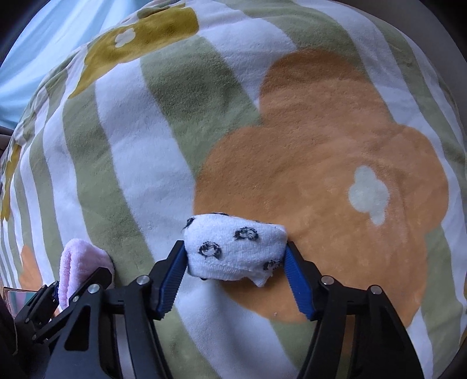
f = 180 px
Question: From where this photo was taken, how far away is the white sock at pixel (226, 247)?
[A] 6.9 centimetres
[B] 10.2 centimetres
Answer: [B]

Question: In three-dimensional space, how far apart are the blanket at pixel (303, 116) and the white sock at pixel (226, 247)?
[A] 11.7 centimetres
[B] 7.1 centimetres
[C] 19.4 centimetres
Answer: [A]

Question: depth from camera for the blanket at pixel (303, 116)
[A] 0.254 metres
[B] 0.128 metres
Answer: [B]

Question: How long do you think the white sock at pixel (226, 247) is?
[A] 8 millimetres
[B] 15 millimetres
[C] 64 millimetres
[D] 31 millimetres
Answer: [C]

